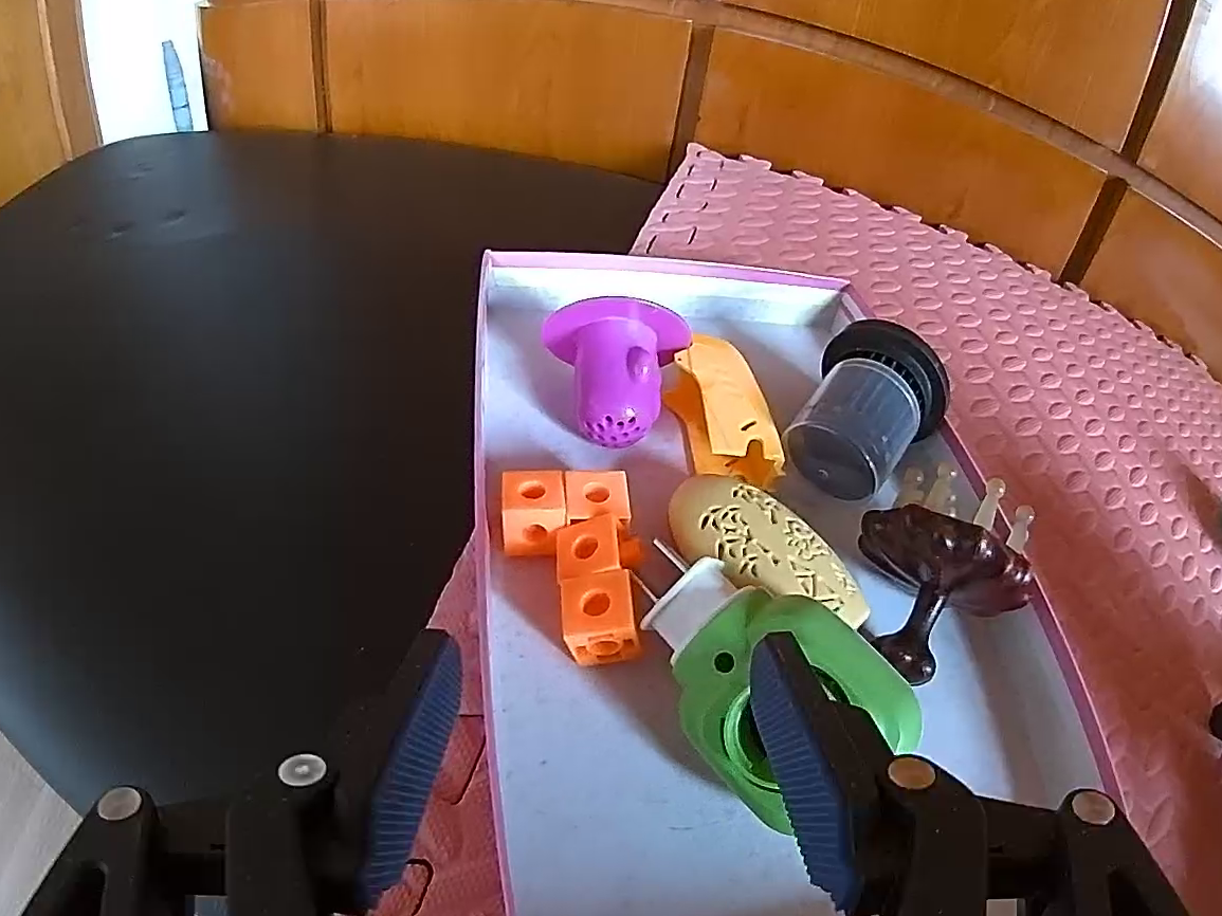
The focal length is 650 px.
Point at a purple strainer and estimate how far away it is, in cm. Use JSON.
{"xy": [615, 373], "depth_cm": 23.1}
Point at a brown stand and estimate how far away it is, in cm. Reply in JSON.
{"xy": [942, 570], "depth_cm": 17.5}
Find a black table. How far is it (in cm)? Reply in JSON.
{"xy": [133, 369], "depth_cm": 30.1}
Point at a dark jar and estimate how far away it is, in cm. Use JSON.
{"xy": [867, 409], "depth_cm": 22.0}
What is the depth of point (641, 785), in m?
0.16
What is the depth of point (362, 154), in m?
0.52
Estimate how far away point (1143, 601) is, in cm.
23.7
